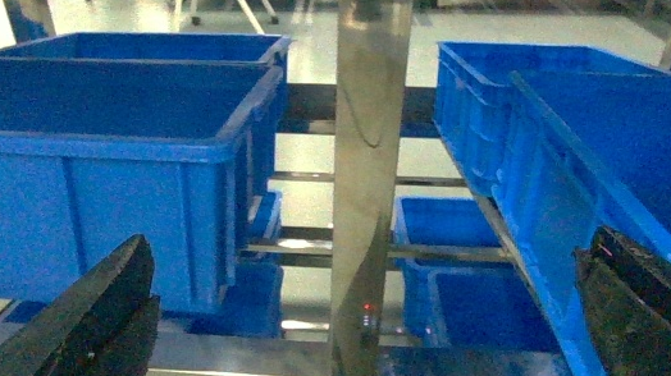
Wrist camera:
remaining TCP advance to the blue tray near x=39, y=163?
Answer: 0.273m
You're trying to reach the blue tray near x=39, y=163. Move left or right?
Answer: Left
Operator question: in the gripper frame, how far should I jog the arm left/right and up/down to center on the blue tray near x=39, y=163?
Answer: Left: 0.239m / down: 0.160m
